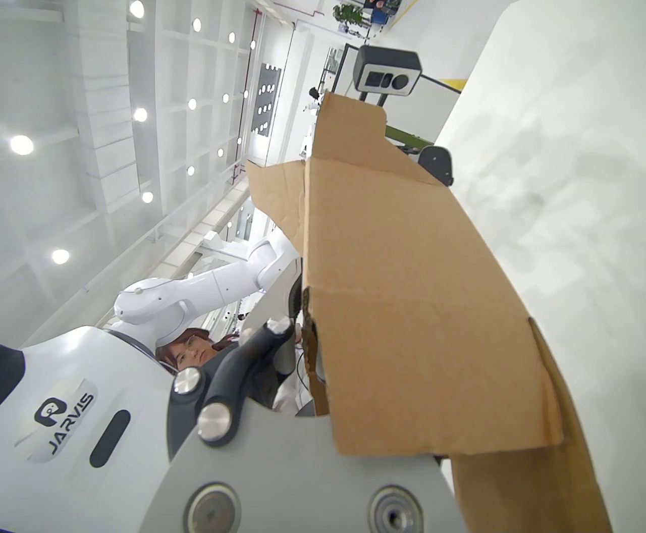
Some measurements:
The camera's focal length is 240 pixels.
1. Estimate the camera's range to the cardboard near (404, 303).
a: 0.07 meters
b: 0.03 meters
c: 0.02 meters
a
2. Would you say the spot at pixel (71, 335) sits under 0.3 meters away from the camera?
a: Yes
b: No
b
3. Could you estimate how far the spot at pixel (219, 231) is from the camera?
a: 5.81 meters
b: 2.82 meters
a
